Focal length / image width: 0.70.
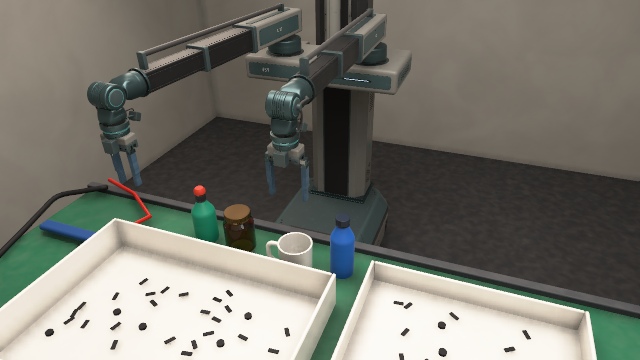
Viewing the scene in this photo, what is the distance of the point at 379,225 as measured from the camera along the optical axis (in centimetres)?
212.9

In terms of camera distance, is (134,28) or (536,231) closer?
(536,231)

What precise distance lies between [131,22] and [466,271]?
2471 millimetres

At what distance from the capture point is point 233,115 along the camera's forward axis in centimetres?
365.4

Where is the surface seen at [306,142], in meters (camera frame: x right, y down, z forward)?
(-0.099, -0.274, 3.298)

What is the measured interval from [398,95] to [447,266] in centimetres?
217.3

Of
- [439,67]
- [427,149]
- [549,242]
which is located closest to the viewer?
[549,242]

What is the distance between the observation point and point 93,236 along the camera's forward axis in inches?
41.49

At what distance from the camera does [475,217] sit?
249.6cm

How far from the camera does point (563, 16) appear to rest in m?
2.500

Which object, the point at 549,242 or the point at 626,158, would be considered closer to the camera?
the point at 549,242

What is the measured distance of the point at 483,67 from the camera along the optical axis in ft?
9.136

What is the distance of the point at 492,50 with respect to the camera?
8.916 feet

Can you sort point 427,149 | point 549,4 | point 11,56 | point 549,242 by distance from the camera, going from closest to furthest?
point 11,56
point 549,242
point 549,4
point 427,149

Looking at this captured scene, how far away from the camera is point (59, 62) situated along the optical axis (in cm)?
227.5

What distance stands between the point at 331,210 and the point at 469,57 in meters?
1.415

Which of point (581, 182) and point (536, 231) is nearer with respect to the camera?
point (536, 231)

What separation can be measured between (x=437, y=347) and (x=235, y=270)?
46.8 cm

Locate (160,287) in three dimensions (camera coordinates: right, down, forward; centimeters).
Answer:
(-36.2, 24.4, 102.3)

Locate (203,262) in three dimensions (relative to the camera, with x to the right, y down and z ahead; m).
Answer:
(-0.276, 0.195, 1.067)

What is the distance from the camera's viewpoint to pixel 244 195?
271.2 centimetres

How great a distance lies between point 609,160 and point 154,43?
2952mm

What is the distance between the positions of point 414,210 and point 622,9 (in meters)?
1.525
